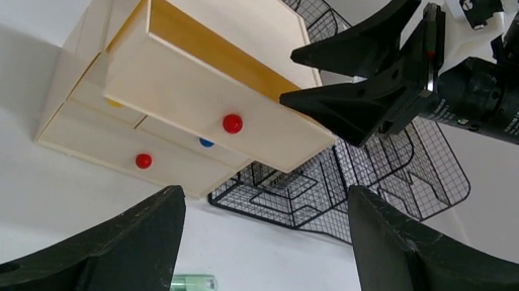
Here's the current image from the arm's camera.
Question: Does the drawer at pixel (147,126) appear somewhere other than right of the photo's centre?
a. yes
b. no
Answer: a. yes

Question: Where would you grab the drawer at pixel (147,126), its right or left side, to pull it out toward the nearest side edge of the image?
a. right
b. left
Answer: b. left

